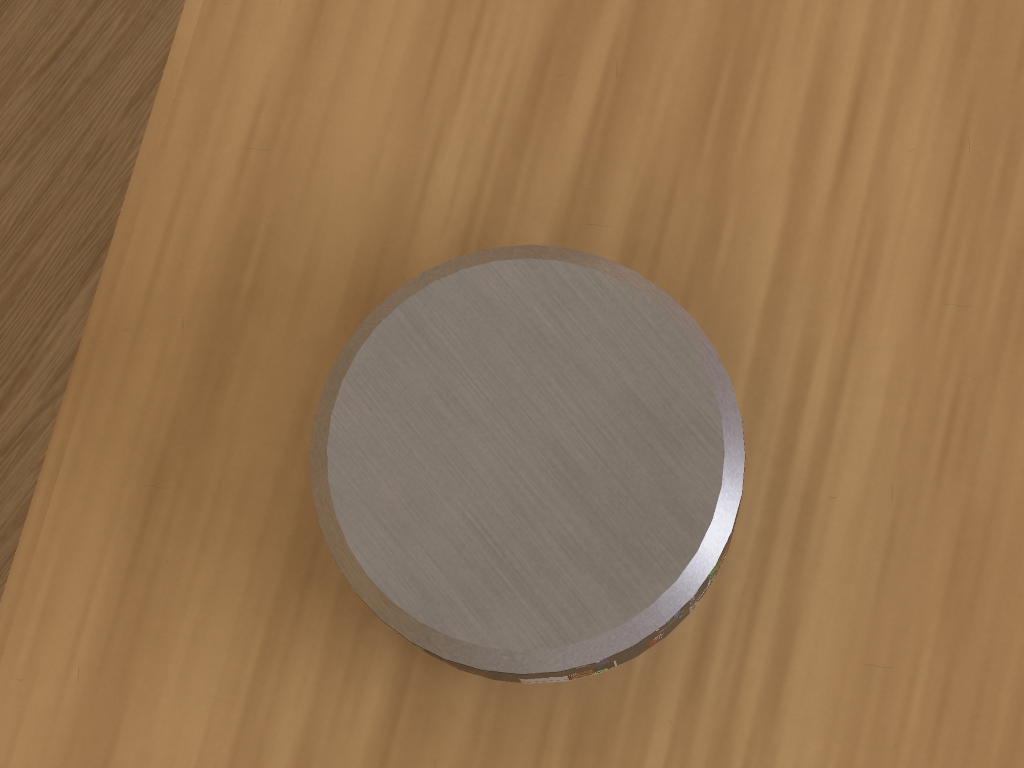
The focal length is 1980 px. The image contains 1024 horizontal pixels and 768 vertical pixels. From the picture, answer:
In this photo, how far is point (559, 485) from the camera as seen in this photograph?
1.244 ft

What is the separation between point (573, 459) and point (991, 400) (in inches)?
3.70

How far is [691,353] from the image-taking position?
15.07 inches

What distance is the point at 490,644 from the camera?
0.374 metres

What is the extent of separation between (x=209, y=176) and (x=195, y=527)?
78 mm

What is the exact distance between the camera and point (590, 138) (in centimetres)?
43.1

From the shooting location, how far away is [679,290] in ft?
1.384

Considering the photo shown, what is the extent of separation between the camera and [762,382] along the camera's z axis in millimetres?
416

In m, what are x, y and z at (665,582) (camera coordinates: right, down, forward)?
(0.029, 0.038, 0.374)

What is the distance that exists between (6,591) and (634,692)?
0.441ft

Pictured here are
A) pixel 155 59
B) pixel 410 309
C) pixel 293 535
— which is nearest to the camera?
pixel 410 309

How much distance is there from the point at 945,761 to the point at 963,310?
9.4 cm

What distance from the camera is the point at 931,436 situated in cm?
41.1

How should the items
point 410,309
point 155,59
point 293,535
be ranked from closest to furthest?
point 410,309 < point 293,535 < point 155,59

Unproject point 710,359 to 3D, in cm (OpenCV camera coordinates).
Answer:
(3.9, -0.5, 38.4)

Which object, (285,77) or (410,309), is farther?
(285,77)

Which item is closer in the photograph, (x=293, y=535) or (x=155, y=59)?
(x=293, y=535)

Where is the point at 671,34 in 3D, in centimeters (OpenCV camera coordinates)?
(3.5, -7.7, 43.5)

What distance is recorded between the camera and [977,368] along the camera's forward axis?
16.26 inches

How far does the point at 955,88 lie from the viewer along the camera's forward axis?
16.80 inches

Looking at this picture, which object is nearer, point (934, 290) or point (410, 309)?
point (410, 309)

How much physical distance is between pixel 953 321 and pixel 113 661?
0.190 meters

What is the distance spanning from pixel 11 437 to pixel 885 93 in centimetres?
165.0
